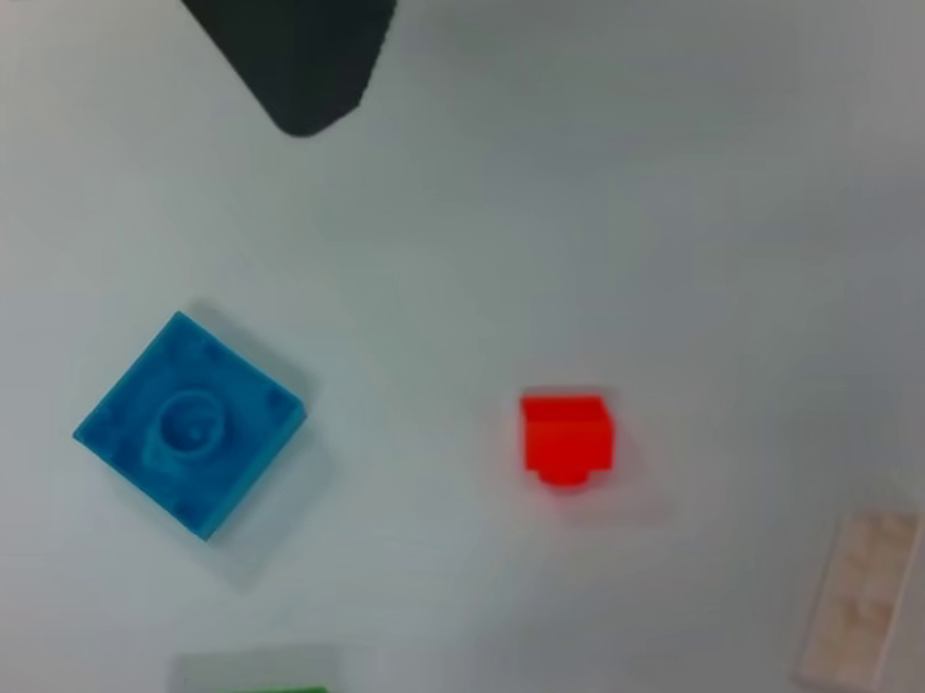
I'm curious how wide the small red block near x=570, y=435 is.
[a] 35 millimetres [b] 16 millimetres
[b] 16 millimetres
How far apart, point to point, are the beige block near x=855, y=601 and the small red block near x=570, y=435?
[a] 55 millimetres [b] 112 millimetres
[a] 55 millimetres
what depth is the small red block near x=570, y=435 at
[a] 200 millimetres [b] 70 millimetres [c] 338 millimetres [d] 119 millimetres
[a] 200 millimetres
